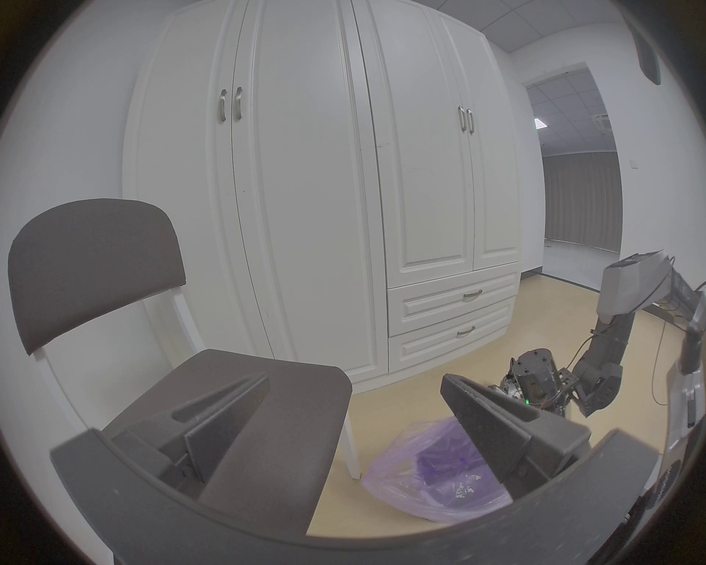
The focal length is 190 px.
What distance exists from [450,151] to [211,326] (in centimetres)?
98.3

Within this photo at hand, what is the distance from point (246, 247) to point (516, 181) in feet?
3.746

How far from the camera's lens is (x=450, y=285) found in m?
0.677

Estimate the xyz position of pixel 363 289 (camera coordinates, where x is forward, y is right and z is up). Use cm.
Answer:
(59.4, 3.4, -2.0)

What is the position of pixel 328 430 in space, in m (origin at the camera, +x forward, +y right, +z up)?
(0.193, -0.029, -0.177)

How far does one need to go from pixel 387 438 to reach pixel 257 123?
1028 mm

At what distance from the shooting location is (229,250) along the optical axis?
1.505 ft

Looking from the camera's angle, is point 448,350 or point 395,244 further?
point 448,350

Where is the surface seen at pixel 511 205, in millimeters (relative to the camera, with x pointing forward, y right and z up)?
(677, 730, 355)

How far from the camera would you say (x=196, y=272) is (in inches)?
17.59

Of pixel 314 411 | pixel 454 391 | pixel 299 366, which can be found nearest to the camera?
pixel 454 391

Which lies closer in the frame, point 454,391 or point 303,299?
point 454,391

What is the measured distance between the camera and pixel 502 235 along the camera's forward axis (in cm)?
70.2

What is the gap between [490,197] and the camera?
63.4cm

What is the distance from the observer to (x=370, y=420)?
600 mm

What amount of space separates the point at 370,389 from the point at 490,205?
2.998 ft

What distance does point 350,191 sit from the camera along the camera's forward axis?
1.647 ft

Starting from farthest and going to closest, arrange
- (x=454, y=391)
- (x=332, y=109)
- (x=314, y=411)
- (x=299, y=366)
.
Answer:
(x=332, y=109) > (x=299, y=366) > (x=314, y=411) > (x=454, y=391)

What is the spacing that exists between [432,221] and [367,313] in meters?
0.382

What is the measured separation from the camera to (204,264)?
448 mm

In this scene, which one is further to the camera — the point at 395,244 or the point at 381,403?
the point at 381,403

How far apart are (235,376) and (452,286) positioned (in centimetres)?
73.1

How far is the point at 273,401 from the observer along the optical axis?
0.233 meters
